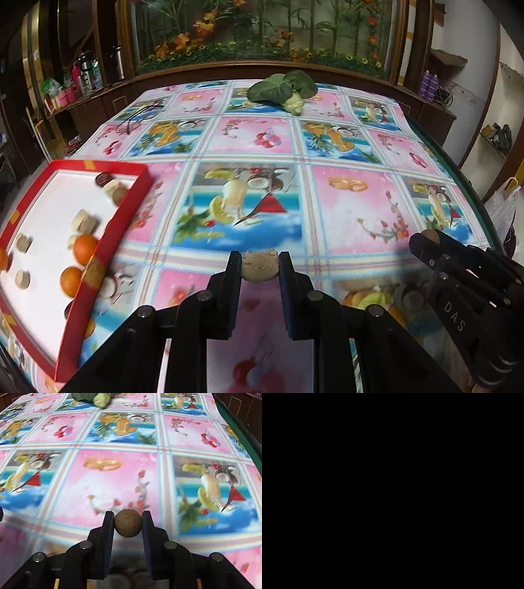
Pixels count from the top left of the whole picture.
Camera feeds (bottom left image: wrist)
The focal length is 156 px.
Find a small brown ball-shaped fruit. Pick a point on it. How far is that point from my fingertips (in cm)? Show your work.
Where the fingertips would meet: at (127, 520), depth: about 12.9 cm
Small brown ball-shaped fruit: at (128, 523), depth: about 10.2 cm
Forward = object depth - fingertip depth = 10.2 - 12.9 = -2.7 cm
Right of the fingertips: about 0.0 cm
Down from the fingertips: about -0.5 cm
Distance = sqrt(forward^2 + right^2 + down^2) = sqrt((-2.7)^2 + 0.0^2 + (-0.5)^2) = 2.7 cm
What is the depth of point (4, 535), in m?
0.140
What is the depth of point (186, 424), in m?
0.304
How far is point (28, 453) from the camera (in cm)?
24.5
